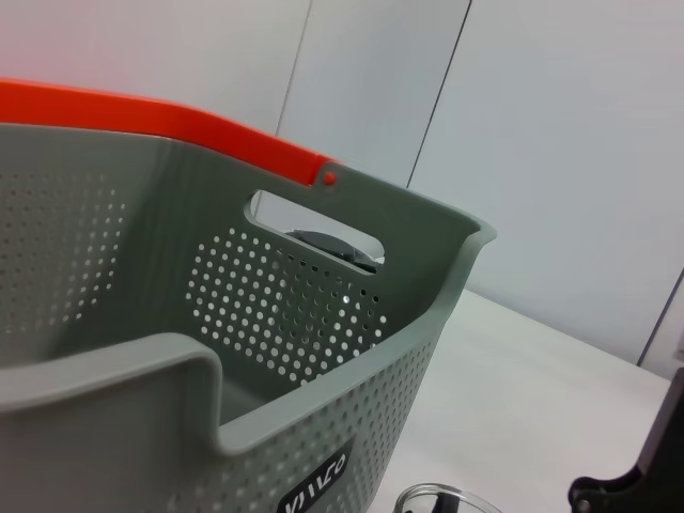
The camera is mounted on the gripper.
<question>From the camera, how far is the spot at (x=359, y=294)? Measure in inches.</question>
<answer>Maybe 17.1 in.</answer>
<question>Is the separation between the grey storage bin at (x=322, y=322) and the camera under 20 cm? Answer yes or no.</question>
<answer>No.</answer>
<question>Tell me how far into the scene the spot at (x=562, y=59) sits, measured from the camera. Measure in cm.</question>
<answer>It's about 86.5 cm away.</answer>
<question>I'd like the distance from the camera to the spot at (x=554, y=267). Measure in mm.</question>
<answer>910 mm from the camera.</answer>
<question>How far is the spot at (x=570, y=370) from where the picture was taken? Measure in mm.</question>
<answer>Somewhere near 758 mm.</answer>
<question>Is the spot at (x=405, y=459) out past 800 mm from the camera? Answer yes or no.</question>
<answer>No.</answer>
